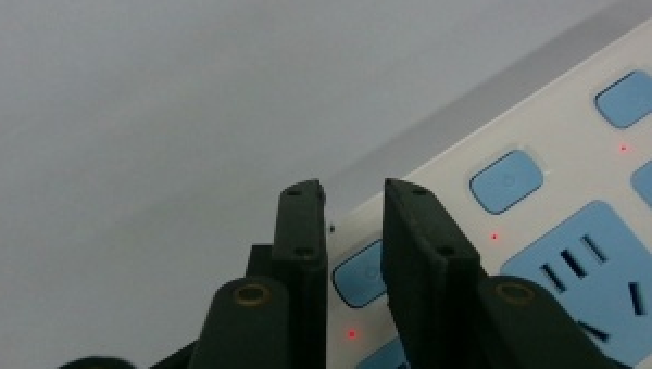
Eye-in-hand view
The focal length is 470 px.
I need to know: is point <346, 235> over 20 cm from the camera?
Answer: no
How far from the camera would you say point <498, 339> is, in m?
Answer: 0.062
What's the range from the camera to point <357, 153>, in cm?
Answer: 15.7
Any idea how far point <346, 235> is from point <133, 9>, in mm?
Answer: 126
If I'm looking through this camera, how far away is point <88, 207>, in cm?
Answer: 15.3
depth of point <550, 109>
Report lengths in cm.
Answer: 12.8
